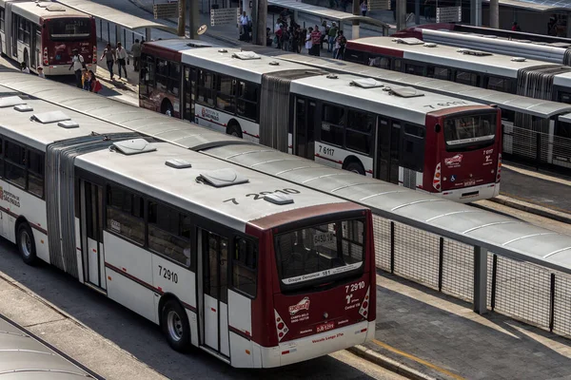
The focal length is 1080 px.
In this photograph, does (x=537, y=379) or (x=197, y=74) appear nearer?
(x=537, y=379)

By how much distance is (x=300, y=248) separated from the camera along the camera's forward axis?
15.1 metres

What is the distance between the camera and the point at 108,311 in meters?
19.2

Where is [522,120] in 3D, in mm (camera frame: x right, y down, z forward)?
(6945, -2046, 31656)

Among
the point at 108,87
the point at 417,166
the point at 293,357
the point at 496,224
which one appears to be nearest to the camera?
the point at 293,357

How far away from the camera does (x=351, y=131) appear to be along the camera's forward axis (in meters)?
27.5

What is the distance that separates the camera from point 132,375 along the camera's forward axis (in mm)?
16391

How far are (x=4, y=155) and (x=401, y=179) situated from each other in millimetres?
9479

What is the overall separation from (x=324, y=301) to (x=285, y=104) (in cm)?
1490

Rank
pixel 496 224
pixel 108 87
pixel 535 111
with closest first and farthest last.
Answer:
pixel 496 224 < pixel 535 111 < pixel 108 87

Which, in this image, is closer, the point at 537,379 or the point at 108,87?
the point at 537,379

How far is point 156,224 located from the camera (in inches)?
675

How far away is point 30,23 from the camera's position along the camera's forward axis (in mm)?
44125

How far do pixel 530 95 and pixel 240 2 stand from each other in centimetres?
3392

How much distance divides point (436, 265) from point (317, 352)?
4.90m

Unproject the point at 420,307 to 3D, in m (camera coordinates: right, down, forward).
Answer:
(2.35, 2.05, 18.91)

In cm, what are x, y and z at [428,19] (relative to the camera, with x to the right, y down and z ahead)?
(849, -1012, 6412)

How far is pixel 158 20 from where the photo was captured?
6456cm

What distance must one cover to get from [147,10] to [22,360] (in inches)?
2274

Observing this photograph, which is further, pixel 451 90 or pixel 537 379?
pixel 451 90

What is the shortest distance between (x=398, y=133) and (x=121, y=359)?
1116cm

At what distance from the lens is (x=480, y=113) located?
2558 centimetres

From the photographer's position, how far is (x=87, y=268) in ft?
63.3
